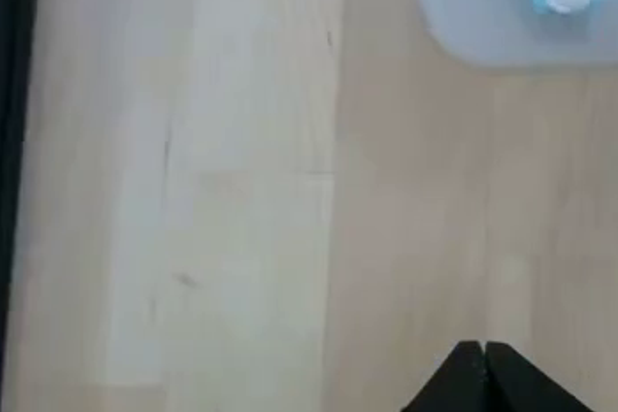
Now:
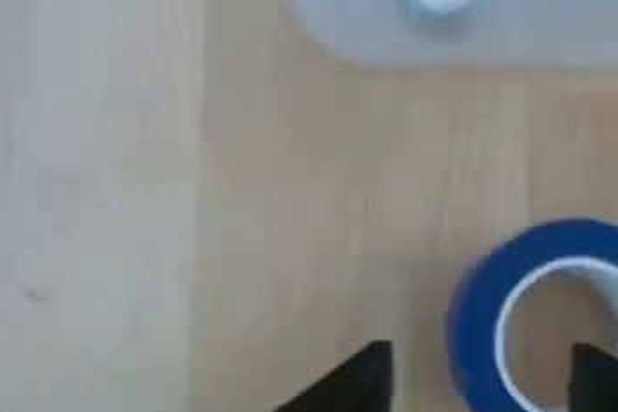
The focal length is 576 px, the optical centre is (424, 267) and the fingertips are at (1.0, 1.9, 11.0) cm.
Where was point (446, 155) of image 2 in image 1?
[568, 151]
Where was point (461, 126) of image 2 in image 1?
[582, 122]
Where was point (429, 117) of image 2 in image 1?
[551, 114]
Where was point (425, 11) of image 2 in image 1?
[549, 11]
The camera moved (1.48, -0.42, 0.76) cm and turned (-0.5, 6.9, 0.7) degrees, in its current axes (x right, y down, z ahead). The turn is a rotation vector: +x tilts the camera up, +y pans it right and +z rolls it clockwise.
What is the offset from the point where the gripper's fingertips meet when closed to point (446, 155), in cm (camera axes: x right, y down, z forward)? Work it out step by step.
Match in image 1: (568, 151)
Lens distortion: small
Corrected for the turn = (568, 151) rotated by (0.5, -6.9, -0.7) degrees = (495, 147)
Parallax in x = 495 - 446 = 49 px
Pixels from centre = 495 - 424 = 71 px
Depth = (focal length * move right - pixels from centre * move ahead) / parallax = (576 * 1.48 - 71 * 0.76) / 49 = (852.48 - 53.96) / 49 = 798.52 / 49 = 16.3 cm
Right of the camera = (x - centre x) * depth / focal length = (446 - 424) * 16.3 / 576 = 0.6 cm
Down from the camera = (y - centre y) * depth / focal length = (155 - 267) * 16.3 / 576 = -3.2 cm
Offset = (right, down, depth) - fingertips = (0.6, -3.2, 16.3) - (1.0, 1.9, 11.0) = (-0.4, -5.1, 5.3) cm
Would the fingertips close on that exact spot? no
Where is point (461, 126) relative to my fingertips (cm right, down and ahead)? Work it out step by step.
Match in image 1: (582, 122)
Lens distortion: small
Corrected for the turn = (582, 122) rotated by (0.5, -6.9, -0.7) degrees = (508, 119)
Parallax in x = 508 - 461 = 47 px
Pixels from centre = 508 - 424 = 84 px
Depth = (focal length * move right - pixels from centre * move ahead) / parallax = (576 * 1.48 - 84 * 0.76) / 47 = (852.48 - 63.84) / 47 = 788.64 / 47 = 16.8 cm
Right of the camera = (x - centre x) * depth / focal length = (461 - 424) * 16.8 / 576 = 1.1 cm
Down from the camera = (y - centre y) * depth / focal length = (126 - 267) * 16.8 / 576 = -4.1 cm
Offset = (right, down, depth) - fingertips = (1.1, -4.1, 16.8) - (1.0, 1.9, 11.0) = (0.1, -6.0, 5.8) cm
Would the fingertips close on that exact spot? no
